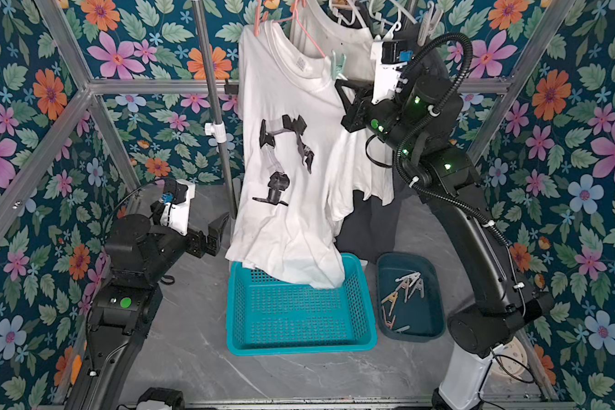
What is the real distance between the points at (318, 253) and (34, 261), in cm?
69.2
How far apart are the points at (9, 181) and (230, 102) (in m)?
0.585
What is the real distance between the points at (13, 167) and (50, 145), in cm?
9.4
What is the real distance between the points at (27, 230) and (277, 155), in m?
0.608
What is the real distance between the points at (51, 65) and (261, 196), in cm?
61.6
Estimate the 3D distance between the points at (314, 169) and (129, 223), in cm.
44.4
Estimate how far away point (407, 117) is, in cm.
48.9
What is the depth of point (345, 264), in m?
0.918
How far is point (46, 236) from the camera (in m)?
0.825
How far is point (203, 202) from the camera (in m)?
1.201
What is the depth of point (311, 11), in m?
0.706
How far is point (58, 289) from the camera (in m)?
0.862
